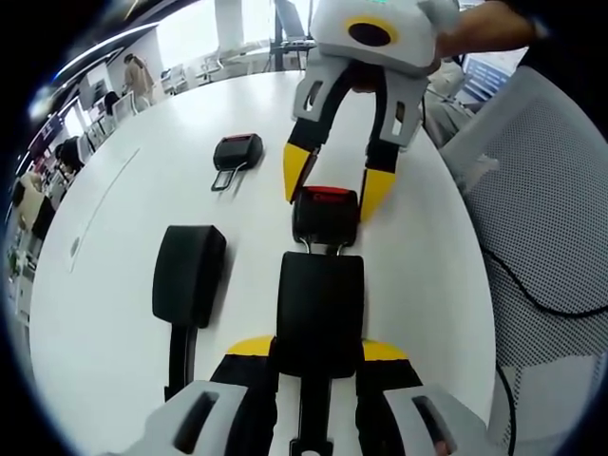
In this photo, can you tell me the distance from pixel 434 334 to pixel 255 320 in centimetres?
13.5

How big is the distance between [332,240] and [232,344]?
4.11 inches

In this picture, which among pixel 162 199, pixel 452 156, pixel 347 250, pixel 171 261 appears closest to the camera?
pixel 171 261

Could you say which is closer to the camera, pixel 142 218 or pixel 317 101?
pixel 317 101

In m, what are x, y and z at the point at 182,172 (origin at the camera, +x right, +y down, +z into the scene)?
(-0.168, -0.092, 0.210)

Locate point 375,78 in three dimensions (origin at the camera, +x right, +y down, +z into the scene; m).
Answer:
(0.051, -0.134, 0.116)

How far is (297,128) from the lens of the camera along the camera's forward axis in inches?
5.46

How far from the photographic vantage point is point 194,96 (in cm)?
40.8

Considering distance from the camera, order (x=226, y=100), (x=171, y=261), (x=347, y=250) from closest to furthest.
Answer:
(x=171, y=261) < (x=347, y=250) < (x=226, y=100)

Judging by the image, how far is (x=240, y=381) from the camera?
0.064 metres

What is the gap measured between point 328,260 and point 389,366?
0.224 feet

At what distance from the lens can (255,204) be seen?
0.588 ft

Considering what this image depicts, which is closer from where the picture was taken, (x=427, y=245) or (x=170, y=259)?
(x=170, y=259)

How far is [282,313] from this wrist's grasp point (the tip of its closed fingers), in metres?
0.032

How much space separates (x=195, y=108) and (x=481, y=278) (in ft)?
1.968

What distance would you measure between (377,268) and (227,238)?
126 millimetres

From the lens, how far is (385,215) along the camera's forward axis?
17.5 centimetres

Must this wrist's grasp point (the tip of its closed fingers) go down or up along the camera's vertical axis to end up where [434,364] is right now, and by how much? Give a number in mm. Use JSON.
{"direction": "down", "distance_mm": 33}

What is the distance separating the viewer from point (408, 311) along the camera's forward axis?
0.133m

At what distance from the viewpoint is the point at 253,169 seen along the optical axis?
0.671 feet

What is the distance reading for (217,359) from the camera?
11.3 centimetres

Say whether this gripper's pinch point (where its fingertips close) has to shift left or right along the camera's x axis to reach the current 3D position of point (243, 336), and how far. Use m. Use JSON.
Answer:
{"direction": "left", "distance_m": 0.051}

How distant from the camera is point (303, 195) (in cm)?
15.1

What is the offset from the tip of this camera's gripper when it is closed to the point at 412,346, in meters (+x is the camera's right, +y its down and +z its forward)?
(0.070, 0.017, 0.004)

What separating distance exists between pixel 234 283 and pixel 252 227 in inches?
2.01

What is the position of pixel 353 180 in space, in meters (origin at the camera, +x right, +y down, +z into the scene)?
(0.043, -0.065, 0.197)

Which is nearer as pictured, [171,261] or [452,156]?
[171,261]
